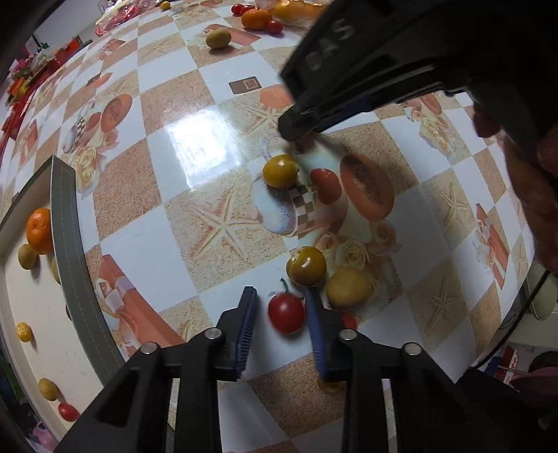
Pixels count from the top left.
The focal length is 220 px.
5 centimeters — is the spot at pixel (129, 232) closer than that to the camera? no
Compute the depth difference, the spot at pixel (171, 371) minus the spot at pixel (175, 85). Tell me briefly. About -8.9 centimeters.
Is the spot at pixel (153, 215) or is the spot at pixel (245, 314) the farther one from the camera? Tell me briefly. The spot at pixel (153, 215).
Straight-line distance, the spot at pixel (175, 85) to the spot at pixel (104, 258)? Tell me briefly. About 16.7 centimeters apart.
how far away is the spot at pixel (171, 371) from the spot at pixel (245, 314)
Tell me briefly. Best guess: 4.4 centimeters.
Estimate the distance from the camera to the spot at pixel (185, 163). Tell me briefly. Close to 13.8 centimeters.
